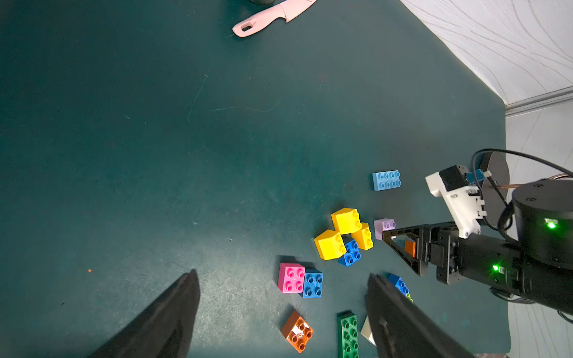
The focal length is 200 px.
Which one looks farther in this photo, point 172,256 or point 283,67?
point 283,67

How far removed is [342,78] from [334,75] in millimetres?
17

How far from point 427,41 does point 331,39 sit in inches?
12.24

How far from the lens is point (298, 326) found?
0.883ft

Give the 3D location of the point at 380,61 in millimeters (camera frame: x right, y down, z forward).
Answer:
(201, -221, 414)

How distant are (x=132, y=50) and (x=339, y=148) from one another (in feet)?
1.019

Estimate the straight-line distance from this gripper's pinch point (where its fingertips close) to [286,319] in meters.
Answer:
0.235

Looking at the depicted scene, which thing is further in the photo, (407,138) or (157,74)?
(407,138)

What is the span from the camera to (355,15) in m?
0.395

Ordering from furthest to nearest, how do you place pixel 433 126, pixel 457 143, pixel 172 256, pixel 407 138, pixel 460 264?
pixel 457 143, pixel 433 126, pixel 407 138, pixel 460 264, pixel 172 256

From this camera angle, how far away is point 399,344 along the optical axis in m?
0.075

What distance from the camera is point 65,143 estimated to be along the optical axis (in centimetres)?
20.3

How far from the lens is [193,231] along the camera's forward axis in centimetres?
24.4

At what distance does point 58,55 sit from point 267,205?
27.3 centimetres

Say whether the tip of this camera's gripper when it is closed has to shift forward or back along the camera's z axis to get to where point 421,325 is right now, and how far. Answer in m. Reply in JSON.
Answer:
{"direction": "back", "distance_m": 0.031}

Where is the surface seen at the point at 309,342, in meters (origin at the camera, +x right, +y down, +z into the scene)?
(0.038, 0.231, 0.295)

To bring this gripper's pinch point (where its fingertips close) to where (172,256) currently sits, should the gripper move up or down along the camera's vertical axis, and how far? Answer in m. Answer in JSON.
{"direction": "down", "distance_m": 0.038}

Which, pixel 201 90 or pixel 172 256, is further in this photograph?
pixel 201 90

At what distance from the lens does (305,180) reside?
12.40 inches

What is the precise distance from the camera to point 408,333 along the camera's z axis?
2.67 inches

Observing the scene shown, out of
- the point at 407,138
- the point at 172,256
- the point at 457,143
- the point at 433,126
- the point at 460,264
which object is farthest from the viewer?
the point at 457,143

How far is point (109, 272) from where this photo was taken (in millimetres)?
209

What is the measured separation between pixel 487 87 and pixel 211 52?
81.6 cm

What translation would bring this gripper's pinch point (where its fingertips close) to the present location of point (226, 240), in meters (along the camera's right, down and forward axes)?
(-0.074, 0.029, 0.164)

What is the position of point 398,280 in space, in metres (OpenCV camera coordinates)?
(0.208, 0.178, 0.360)

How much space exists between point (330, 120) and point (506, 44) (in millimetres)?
560

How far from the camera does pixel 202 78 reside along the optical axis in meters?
0.264
